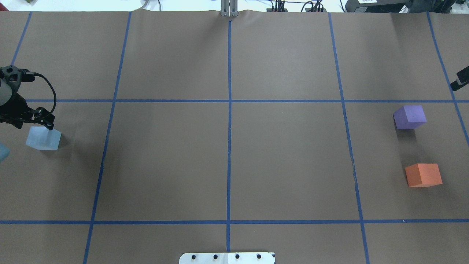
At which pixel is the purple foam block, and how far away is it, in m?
(409, 117), 0.818 m
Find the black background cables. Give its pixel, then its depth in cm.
(280, 4), 113.1 cm
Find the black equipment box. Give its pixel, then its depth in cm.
(435, 6), 114.9 cm
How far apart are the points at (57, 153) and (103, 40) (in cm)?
45.2
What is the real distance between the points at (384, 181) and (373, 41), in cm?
54.5
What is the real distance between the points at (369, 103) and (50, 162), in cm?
108.0
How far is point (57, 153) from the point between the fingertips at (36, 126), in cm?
10.2
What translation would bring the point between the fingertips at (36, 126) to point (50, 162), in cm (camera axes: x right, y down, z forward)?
2.2, 11.6, 3.2
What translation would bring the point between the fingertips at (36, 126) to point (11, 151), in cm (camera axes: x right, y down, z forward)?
-10.8, 8.1, 3.8
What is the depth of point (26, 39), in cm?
98.1
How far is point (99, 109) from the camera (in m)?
0.888
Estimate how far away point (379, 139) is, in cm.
85.8
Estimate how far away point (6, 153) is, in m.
0.579
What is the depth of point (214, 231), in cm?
75.2
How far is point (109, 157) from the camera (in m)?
0.822
